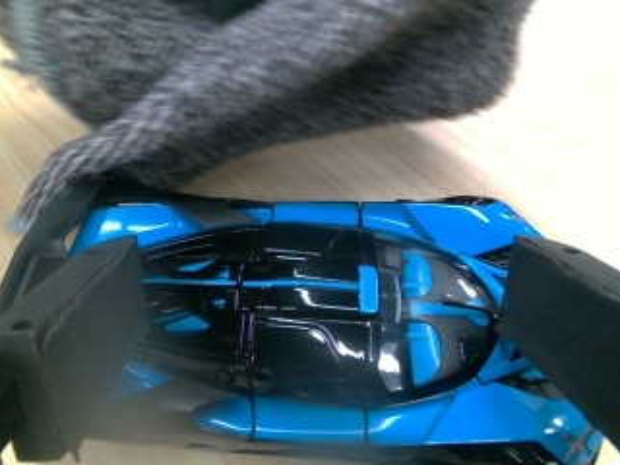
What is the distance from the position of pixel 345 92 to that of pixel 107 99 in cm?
6.8

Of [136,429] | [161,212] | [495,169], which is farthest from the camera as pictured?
[495,169]

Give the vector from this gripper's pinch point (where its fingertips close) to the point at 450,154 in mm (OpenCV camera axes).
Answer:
(49, -37, 44)

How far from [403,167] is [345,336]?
84mm

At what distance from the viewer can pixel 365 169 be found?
0.154 m

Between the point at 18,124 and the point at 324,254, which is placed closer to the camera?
the point at 324,254

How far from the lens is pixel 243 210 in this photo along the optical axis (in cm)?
10.7

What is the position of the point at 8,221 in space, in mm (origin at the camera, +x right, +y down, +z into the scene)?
(-111, -4, 147)

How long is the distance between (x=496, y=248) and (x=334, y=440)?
6.0 cm

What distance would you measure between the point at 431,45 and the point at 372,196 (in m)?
0.052

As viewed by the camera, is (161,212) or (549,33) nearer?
(161,212)

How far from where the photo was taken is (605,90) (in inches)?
6.75

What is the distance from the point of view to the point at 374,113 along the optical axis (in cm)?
12.4

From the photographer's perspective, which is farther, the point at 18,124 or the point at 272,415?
the point at 18,124

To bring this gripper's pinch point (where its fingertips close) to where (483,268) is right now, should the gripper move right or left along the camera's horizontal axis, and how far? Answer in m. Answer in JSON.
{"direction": "right", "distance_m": 0.039}

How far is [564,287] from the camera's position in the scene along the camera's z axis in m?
0.072

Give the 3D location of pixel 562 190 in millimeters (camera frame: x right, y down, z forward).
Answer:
(85, -14, 146)

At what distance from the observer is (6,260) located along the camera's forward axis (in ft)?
0.453

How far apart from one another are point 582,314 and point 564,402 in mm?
22

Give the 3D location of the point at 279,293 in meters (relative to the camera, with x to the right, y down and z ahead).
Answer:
(-0.007, 0.013, 0.091)

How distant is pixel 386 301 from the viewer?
93mm

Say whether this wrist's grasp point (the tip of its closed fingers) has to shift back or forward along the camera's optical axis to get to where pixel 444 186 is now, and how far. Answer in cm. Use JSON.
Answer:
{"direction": "forward", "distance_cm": 3.6}

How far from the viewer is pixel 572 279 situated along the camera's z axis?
7.1cm

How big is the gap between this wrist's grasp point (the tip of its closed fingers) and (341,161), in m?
0.057

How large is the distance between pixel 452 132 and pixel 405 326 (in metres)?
0.097

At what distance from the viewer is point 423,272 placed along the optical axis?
9.9 cm

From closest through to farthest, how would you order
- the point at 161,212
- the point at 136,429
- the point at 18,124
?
the point at 136,429 < the point at 161,212 < the point at 18,124
